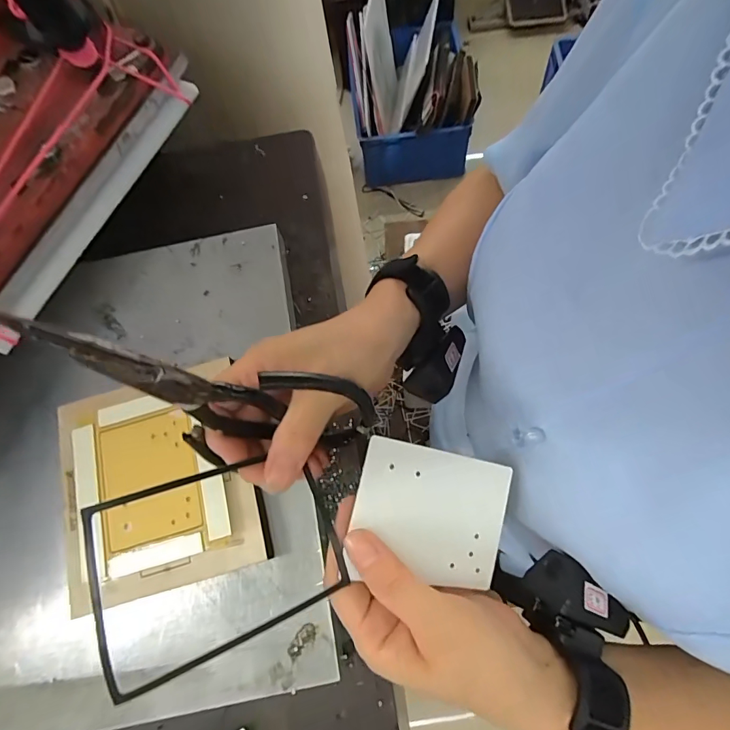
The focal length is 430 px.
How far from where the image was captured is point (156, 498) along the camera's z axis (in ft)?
1.157

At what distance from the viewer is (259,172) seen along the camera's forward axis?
1.715 feet

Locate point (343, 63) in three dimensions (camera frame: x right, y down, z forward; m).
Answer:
(-0.087, -1.376, 2.052)

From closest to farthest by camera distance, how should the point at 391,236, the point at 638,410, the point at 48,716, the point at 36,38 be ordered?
the point at 638,410
the point at 48,716
the point at 36,38
the point at 391,236

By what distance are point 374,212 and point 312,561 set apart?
168.2 centimetres

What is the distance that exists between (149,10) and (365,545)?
2.875 feet

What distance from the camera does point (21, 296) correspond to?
0.384m

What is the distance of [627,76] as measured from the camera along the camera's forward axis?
197 mm

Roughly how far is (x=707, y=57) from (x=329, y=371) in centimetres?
21.7

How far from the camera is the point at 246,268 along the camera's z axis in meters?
0.452

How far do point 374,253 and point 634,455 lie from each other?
63.87 inches

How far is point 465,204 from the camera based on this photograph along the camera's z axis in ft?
1.154

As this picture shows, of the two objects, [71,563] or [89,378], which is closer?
[71,563]

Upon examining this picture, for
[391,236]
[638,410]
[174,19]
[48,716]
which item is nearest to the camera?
[638,410]

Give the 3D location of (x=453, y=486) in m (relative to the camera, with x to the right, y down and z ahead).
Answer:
(0.054, 0.073, 0.249)

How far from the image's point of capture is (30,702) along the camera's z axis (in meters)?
0.337

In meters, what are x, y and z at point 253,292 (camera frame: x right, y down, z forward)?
(-0.110, -0.071, 0.444)

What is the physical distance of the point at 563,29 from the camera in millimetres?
2191

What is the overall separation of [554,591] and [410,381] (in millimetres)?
160

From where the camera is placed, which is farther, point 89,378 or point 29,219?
point 89,378

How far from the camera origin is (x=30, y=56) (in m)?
0.409

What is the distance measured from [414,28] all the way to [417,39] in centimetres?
5.8

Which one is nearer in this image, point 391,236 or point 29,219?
point 29,219
